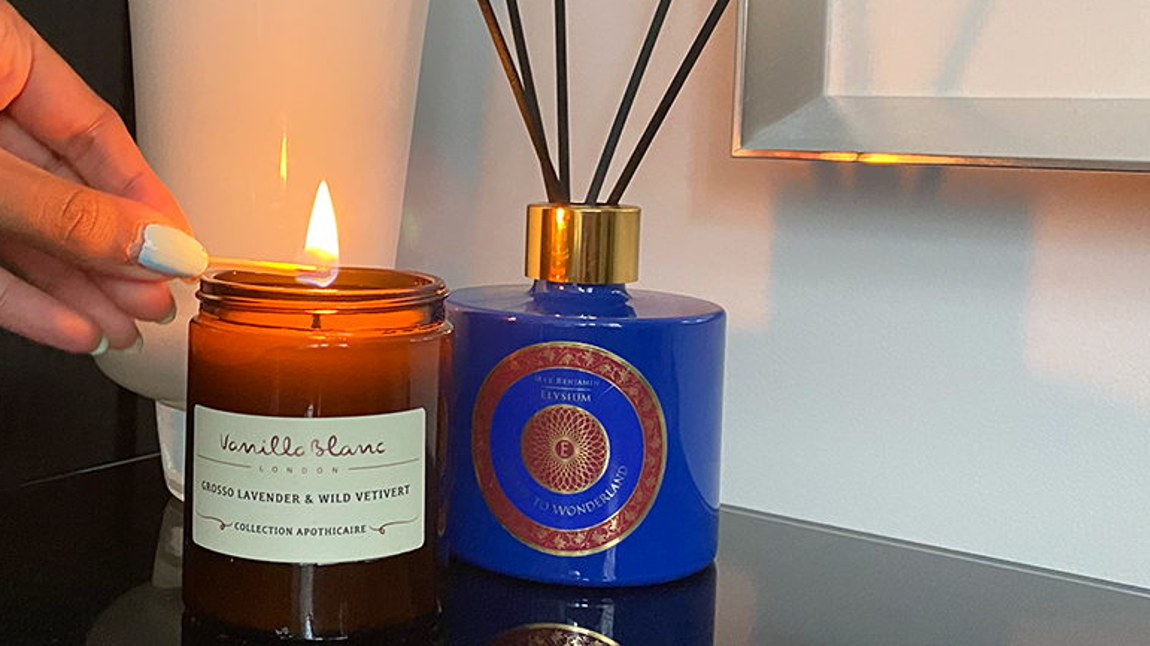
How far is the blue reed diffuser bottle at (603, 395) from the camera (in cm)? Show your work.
Opposite edges: (586, 204), (586, 585)
Real size ≈ 14.6 cm
Size in pixels = 585 - 204 = 381 px
Focal length ≈ 1440 px
Depth = focal length · real size / size in pixels = 1440 · 14.6 / 381 = 55.2 cm
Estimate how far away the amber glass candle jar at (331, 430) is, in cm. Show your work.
Opposite edges: (338, 268), (338, 639)
Real size ≈ 12.3 cm
Size in pixels = 639 - 268 = 371 px
Depth = focal length · real size / size in pixels = 1440 · 12.3 / 371 = 47.7 cm
